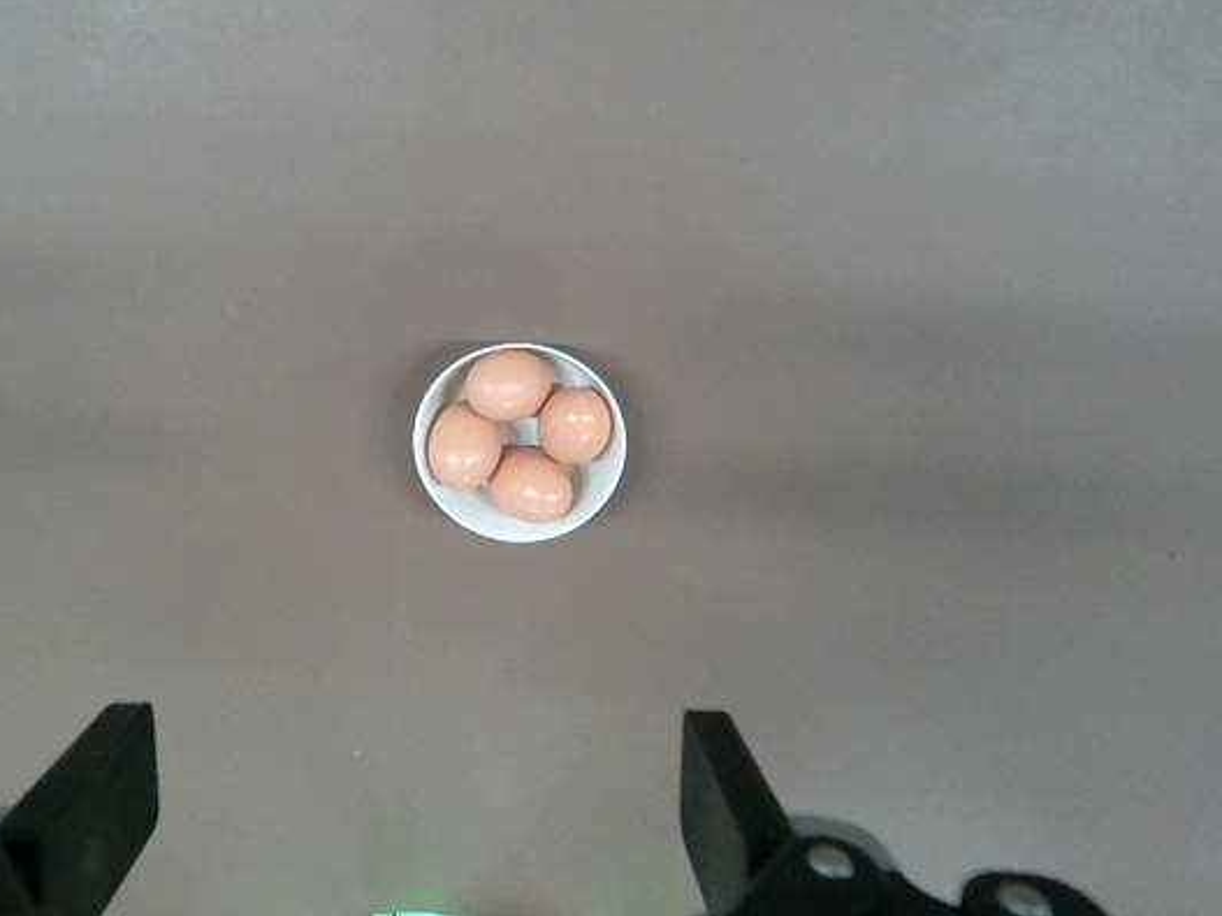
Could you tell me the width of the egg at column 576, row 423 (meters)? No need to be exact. 0.04 m
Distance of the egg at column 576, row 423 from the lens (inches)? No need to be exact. Estimated at 20 in.
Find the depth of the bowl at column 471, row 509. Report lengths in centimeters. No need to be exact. I'd say 53 cm.
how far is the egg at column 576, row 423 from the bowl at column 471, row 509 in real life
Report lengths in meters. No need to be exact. Best guess: 0.08 m.
